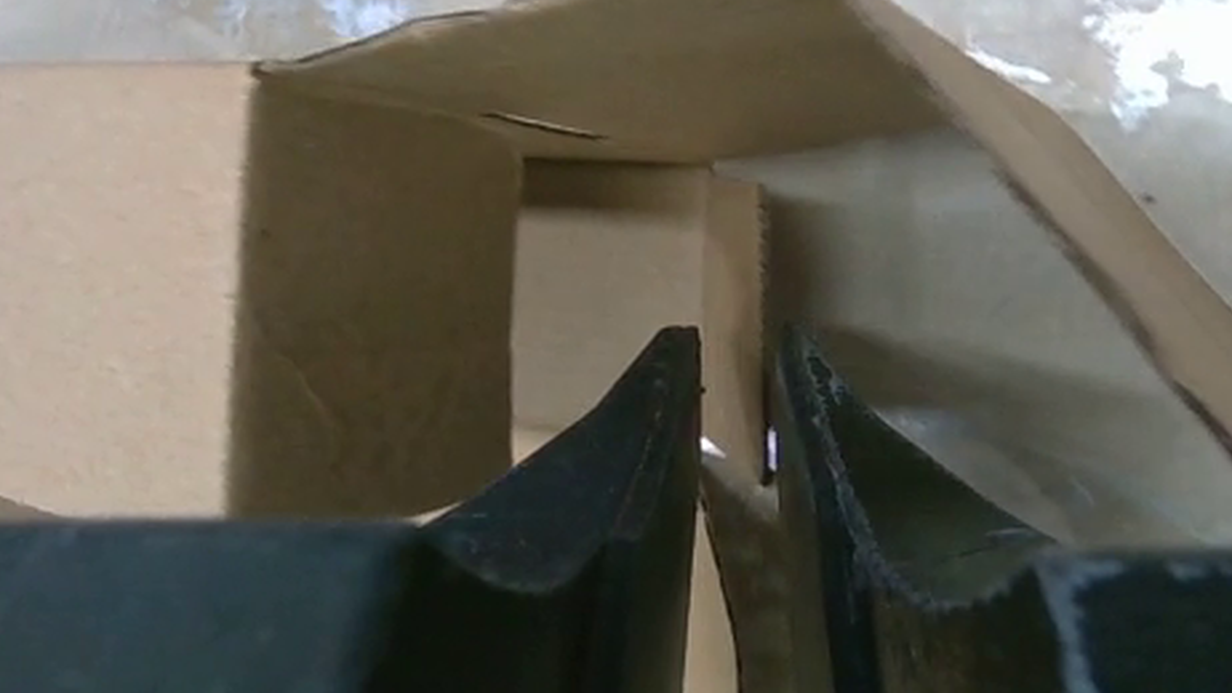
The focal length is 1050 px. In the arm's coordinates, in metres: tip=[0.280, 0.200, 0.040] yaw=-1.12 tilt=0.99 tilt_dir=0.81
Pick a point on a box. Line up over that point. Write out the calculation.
Box: pixel (273, 286)
Going straight down, the gripper lands at: (810, 335)
Gap right in the picture ≈ -0.018 m
Gap up in the picture ≈ 0.011 m
Picture right, in the arm's axes = (cos(yaw), sin(yaw)) = (cos(-1.12), sin(-1.12)) = (0.436, -0.900)
Picture up, in the arm's axes = (-sin(yaw), cos(yaw)) = (0.900, 0.436)
Move = gap right * picture right + gap up * picture up = -0.018 * (0.436, -0.900) + 0.011 * (0.900, 0.436) = (0.002, 0.021) m
Target = tip + move = (0.280, 0.200) + (0.002, 0.021) = (0.282, 0.221) m
Length of the move = sqrt(0.002^2 + 0.021^2) = 0.021 m
Lined up to begin with (within 0.02 m)? 0.021 >= 0.02, so no
